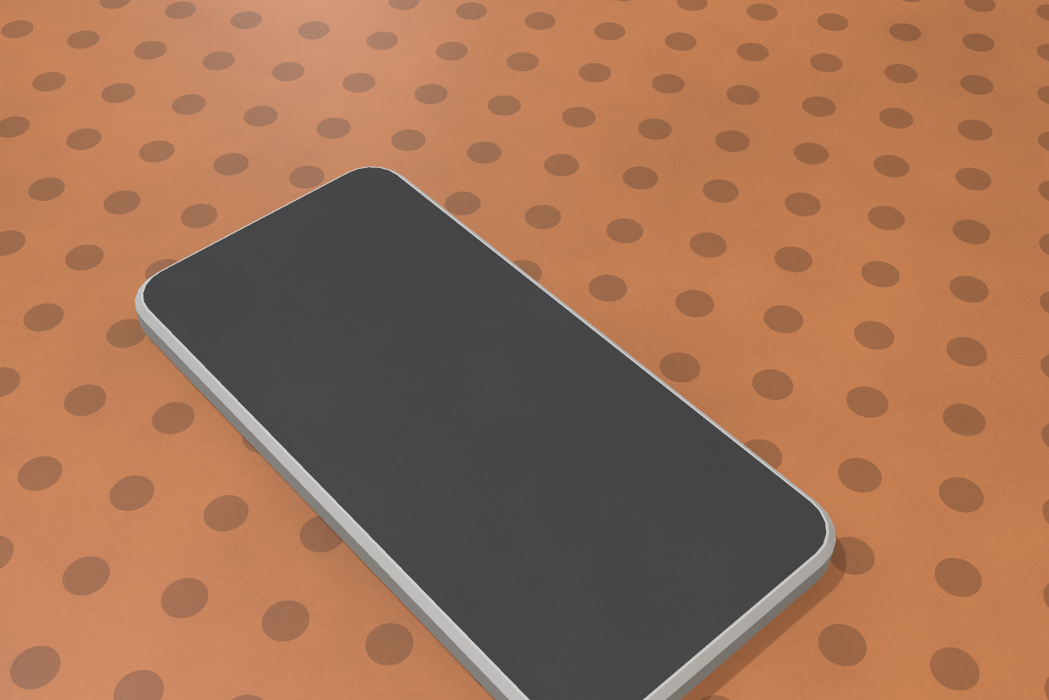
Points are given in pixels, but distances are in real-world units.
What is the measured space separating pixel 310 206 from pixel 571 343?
0.234 feet

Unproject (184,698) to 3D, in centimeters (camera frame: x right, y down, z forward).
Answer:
(-5.8, 6.0, 23.2)

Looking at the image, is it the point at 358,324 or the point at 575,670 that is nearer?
the point at 575,670

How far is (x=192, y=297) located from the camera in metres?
0.286

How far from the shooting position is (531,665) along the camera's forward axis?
228 mm

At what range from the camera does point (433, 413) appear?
26.5cm

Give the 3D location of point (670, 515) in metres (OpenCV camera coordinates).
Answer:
(0.027, 0.030, 0.249)

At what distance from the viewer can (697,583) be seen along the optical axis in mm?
239

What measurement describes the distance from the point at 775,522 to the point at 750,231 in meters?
0.088

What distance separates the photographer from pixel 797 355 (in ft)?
0.943

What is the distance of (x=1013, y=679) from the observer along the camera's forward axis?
236 millimetres

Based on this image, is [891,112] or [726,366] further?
[891,112]

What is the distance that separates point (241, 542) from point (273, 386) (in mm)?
33

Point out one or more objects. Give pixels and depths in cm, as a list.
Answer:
- phone (487, 447): 26.0 cm

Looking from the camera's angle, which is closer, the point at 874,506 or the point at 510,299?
the point at 874,506

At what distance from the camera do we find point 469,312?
0.931 feet

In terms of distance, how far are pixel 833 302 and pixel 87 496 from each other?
0.527 feet

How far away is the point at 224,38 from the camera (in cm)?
36.5
